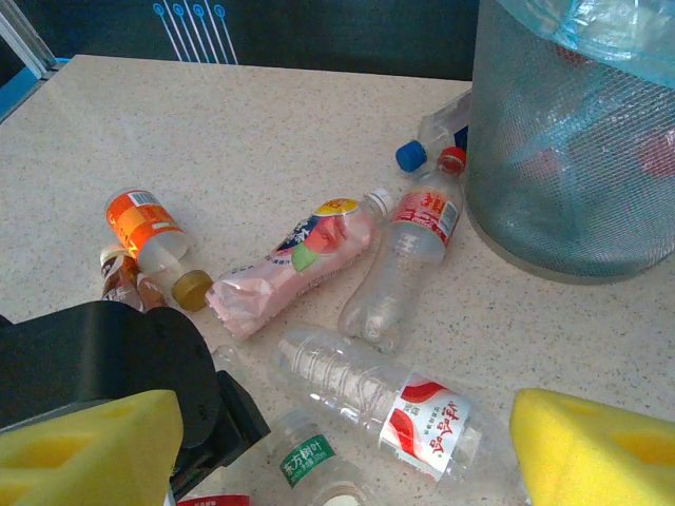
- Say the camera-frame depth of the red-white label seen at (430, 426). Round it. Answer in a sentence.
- The red-white label seen at (430, 426) lies at roughly 28 centimetres from the camera.
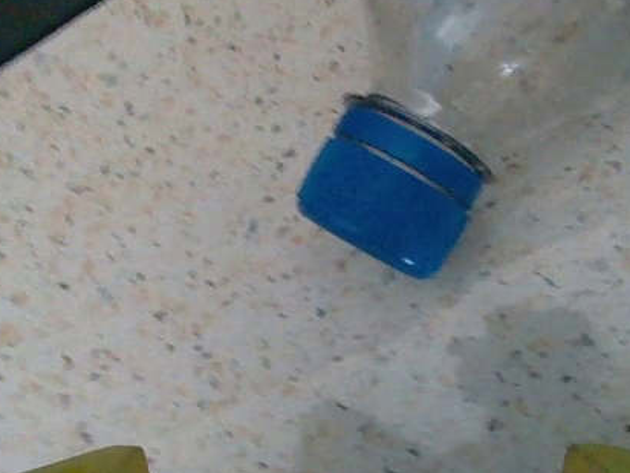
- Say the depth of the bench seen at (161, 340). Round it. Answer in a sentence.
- The bench seen at (161, 340) lies at roughly 15 centimetres from the camera.
